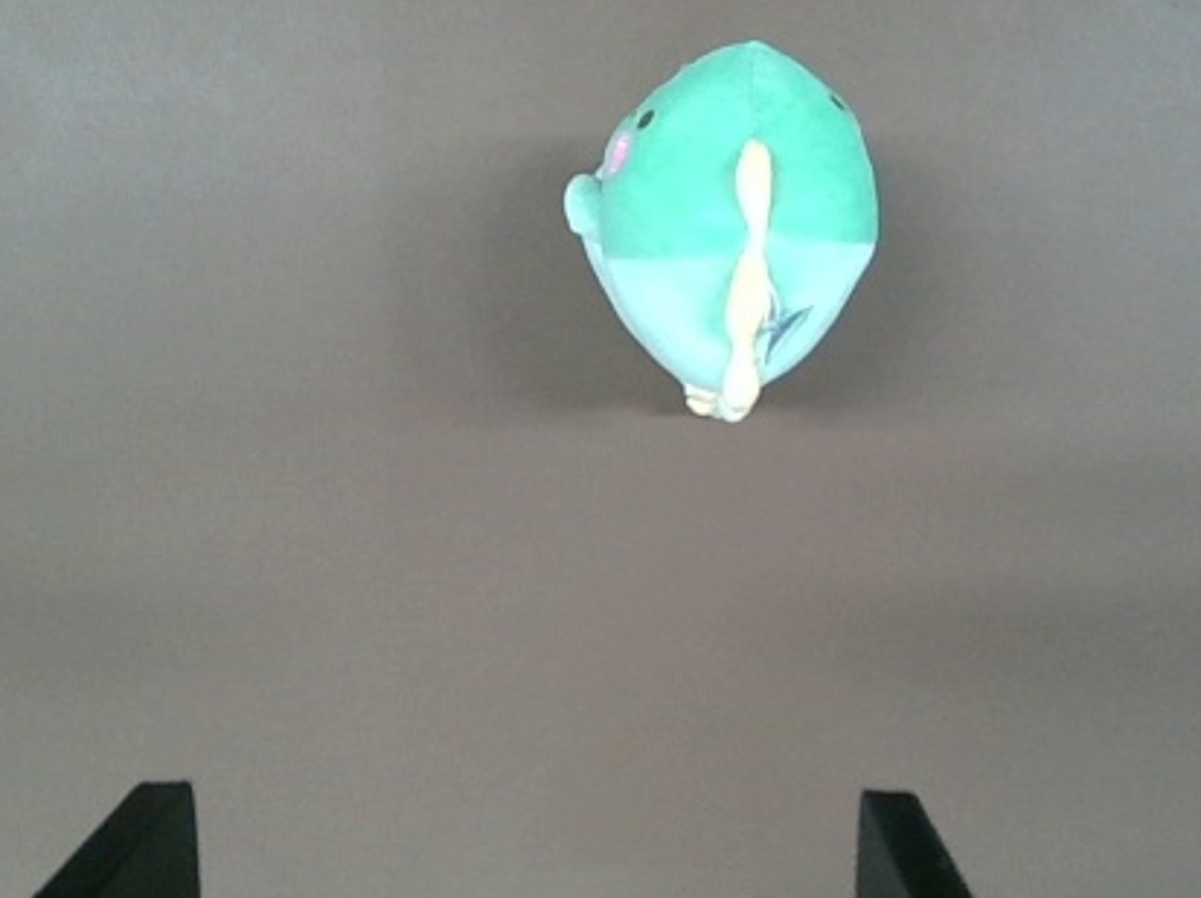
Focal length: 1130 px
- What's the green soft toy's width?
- Approximately 112 millimeters.
